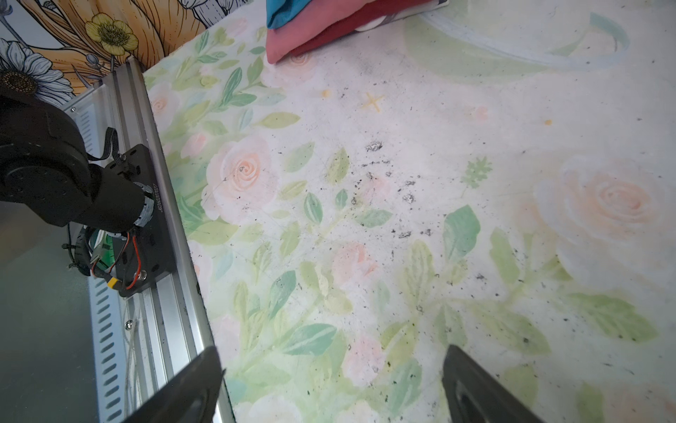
In the photo, the cloth located at [341, 25] is found to the right of the gripper.
My fingers reach the fabric located at [426, 192] once I move 9.8 cm to the right, 0.5 cm up and 16.3 cm forward.
To bring the tool in line with the small yellow cross located at [371, 100], nudge it right.
The approach-axis offset between the TCP and the cloth located at [341, 25] is 31.7 cm.
In the pointing direction, the distance still to close between the jaws and the small yellow cross located at [371, 100] is 25.7 cm.
